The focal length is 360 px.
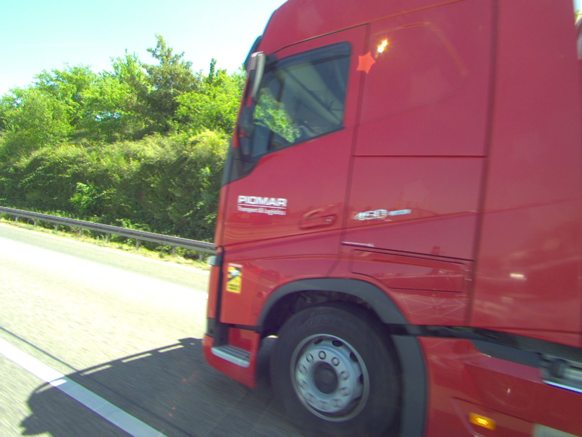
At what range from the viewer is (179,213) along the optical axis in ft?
54.3

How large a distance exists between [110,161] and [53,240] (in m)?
7.50

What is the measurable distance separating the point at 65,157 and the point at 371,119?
80.3 feet

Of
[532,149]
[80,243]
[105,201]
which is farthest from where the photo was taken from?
[105,201]

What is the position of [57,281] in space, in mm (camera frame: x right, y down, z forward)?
(-4477, 1161, 6603)

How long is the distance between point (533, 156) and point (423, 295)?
972 mm

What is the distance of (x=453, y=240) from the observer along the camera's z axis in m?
2.25

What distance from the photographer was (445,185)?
89.8 inches

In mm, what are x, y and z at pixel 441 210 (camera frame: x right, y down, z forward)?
(925, -46, 2271)

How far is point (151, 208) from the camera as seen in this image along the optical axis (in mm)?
17332

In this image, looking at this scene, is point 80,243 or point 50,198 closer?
point 80,243

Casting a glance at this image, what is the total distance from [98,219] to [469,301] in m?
19.0

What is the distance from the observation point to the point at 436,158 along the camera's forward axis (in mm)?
2338

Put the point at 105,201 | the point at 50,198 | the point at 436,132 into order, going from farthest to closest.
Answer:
the point at 50,198 → the point at 105,201 → the point at 436,132

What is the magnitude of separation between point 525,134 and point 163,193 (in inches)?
675

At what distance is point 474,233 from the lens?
2.19 metres

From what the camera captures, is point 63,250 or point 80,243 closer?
point 63,250

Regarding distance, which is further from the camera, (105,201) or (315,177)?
(105,201)

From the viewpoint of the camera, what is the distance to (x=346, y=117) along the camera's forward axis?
234 centimetres

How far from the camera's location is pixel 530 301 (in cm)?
204

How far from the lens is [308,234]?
9.03 ft

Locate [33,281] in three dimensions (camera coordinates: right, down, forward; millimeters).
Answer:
(-4759, 1115, 6353)

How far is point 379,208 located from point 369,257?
325 mm
